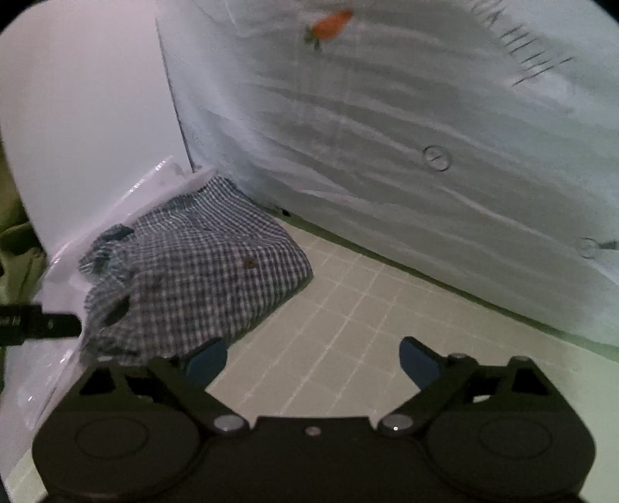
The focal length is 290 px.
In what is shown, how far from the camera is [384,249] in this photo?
13.84 inches

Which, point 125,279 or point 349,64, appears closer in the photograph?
point 349,64

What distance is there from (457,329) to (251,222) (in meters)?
0.353

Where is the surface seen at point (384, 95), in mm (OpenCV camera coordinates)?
(60, -150, 214)

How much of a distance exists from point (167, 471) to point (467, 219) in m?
0.276

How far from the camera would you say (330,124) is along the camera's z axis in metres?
0.275

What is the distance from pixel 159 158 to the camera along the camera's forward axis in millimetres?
541

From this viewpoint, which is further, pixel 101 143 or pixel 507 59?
pixel 101 143

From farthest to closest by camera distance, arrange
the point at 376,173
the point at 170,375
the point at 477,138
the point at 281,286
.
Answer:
the point at 281,286, the point at 376,173, the point at 477,138, the point at 170,375

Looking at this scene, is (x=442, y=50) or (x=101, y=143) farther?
(x=101, y=143)

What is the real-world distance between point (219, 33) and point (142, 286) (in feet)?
1.169

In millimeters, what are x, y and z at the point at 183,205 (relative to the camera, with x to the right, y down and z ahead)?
(-268, -127, 532)

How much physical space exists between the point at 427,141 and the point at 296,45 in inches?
6.58

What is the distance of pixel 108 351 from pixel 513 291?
18.48 inches

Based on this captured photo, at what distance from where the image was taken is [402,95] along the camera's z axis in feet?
0.667

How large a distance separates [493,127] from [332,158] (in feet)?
0.583

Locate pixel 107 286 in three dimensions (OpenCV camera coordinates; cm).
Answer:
(-29.0, 2.5, 32.5)

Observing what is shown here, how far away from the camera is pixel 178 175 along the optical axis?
559mm

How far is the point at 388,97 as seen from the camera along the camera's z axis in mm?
213

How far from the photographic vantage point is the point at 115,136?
1.428ft

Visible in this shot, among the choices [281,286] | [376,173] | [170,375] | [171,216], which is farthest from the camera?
[171,216]

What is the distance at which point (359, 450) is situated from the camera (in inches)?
1.86

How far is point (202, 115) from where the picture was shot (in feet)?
1.448
